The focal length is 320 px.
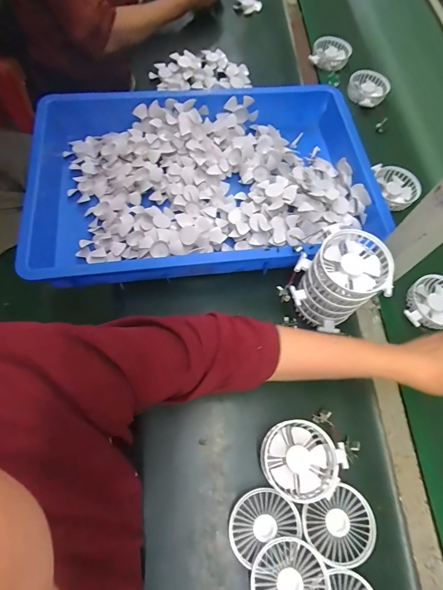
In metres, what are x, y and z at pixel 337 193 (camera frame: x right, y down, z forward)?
(0.197, -0.173, 0.544)

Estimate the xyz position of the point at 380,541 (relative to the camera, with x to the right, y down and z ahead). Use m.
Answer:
(0.197, 0.307, 0.399)

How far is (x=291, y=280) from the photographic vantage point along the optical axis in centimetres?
46.5

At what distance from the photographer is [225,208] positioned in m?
0.566

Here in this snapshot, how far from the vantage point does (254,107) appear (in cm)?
63.1

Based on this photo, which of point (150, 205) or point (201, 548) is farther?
point (150, 205)

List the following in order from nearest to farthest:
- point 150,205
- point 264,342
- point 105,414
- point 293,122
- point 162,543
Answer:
point 105,414
point 264,342
point 162,543
point 150,205
point 293,122

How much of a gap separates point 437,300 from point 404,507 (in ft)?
1.020

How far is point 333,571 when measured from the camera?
1.253 feet

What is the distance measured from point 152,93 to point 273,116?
24.0cm

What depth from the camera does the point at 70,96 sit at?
568 millimetres

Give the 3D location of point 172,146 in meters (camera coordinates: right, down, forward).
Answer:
(-0.092, -0.279, 0.604)

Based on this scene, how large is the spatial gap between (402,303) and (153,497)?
18.53 inches

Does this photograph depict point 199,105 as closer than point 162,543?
No

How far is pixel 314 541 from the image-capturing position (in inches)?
15.63

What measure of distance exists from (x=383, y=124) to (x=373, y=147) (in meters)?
0.048

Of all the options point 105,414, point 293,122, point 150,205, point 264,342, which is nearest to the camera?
point 105,414

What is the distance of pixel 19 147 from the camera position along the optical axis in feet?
3.988

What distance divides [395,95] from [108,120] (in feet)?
2.031

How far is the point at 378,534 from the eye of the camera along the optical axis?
402 millimetres

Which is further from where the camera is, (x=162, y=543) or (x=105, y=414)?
(x=162, y=543)

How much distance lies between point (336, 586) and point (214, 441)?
0.211 metres

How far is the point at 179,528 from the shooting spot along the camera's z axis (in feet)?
1.317
